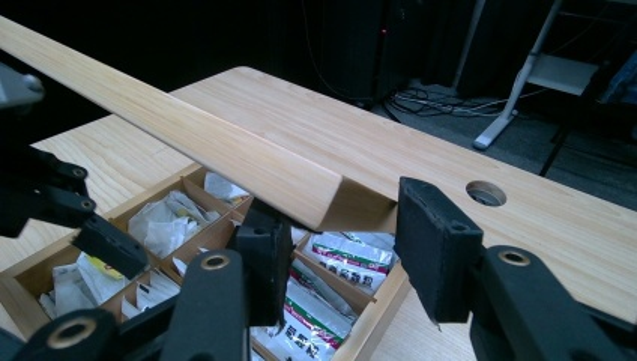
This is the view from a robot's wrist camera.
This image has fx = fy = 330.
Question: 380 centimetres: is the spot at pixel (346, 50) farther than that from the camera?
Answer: no

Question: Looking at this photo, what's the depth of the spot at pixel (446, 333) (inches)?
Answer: 11.0 inches

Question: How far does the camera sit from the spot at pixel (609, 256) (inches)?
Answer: 13.6 inches

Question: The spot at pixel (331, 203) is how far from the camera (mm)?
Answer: 67 millimetres

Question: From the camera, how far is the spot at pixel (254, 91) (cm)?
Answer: 62.0 centimetres

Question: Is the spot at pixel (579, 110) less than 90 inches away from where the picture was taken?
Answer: yes

